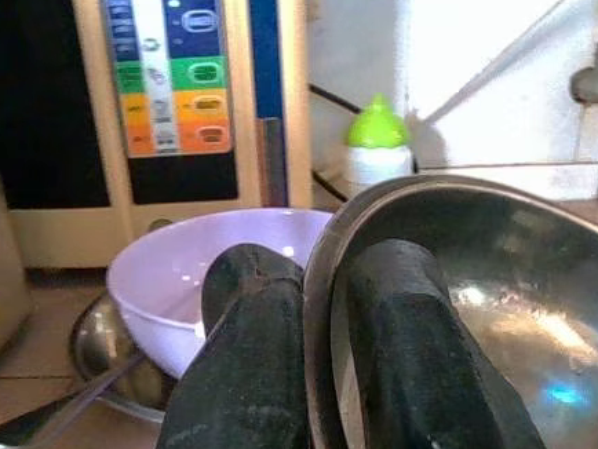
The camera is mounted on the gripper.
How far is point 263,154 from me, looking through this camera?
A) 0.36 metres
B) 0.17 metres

A

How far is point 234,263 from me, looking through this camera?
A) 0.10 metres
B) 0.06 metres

A

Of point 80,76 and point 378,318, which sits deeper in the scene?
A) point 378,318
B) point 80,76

B

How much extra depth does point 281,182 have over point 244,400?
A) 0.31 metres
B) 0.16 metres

A

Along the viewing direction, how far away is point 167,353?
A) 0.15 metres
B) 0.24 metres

B

